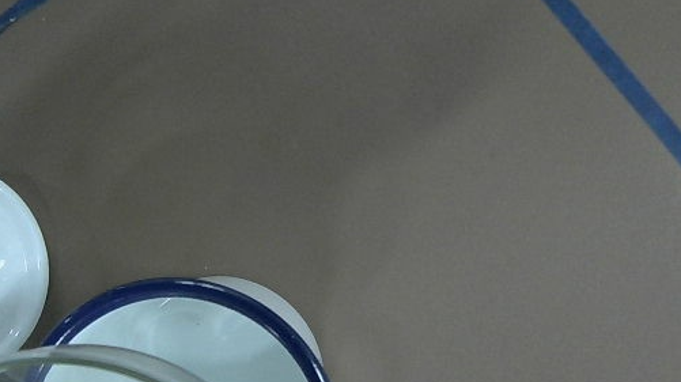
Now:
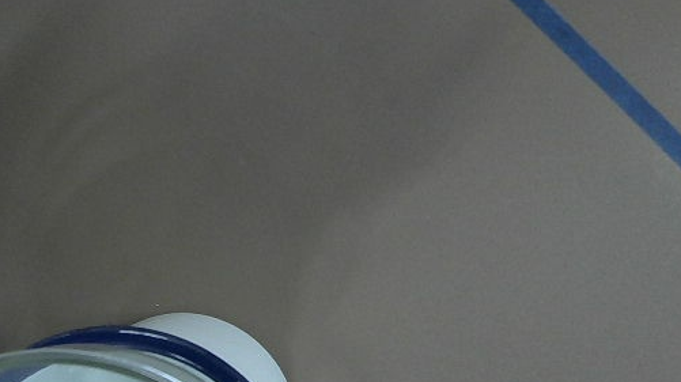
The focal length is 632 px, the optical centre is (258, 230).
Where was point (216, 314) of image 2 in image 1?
[259, 280]
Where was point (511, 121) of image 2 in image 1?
[546, 128]
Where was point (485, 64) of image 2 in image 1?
[527, 73]
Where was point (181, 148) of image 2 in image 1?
[240, 126]
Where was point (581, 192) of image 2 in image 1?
[603, 198]
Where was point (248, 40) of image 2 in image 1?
[310, 31]
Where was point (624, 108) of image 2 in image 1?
[650, 124]
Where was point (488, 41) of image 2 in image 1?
[532, 52]
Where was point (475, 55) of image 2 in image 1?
[518, 64]
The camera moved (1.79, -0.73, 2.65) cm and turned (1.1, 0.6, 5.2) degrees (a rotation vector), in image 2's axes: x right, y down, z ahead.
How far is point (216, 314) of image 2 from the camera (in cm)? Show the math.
Same point in image 1: (259, 280)
Lens distortion: small
Corrected for the turn = (259, 280) rotated by (-1.1, -0.6, -5.2) degrees = (257, 292)
Shift in x = 257 − 216 = 41 px
Pixels from centre = 257 − 258 = -1 px
Depth = (focal length × move right − pixels from centre × move ahead) / shift = (632 × 1.79 − (-1) × 2.65) / 41 = (1131.28 − (-2.65)) / 41 = 1133.93 / 41 = 27.7 cm
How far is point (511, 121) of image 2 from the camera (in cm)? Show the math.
Same point in image 1: (546, 128)
Lens distortion: small
Corrected for the turn = (546, 128) rotated by (-1.1, -0.6, -5.2) degrees = (527, 116)
Shift in x = 527 − 511 = 16 px
Pixels from centre = 527 − 258 = 269 px
Depth = (focal length × move right − pixels from centre × move ahead) / shift = (632 × 1.79 − 269 × 2.65) / 16 = (1131.28 − 712.85) / 16 = 418.43 / 16 = 26.2 cm
